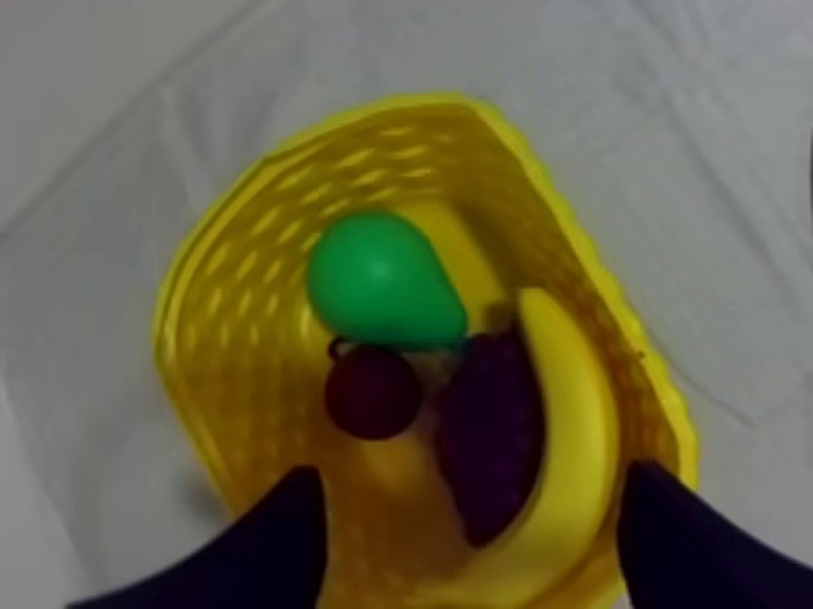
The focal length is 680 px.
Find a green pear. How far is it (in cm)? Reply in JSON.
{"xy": [382, 282], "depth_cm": 30.9}
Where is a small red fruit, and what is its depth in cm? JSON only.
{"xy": [373, 390], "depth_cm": 34.0}
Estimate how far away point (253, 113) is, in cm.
41.5
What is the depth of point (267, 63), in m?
0.41
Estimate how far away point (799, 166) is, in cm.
33.3
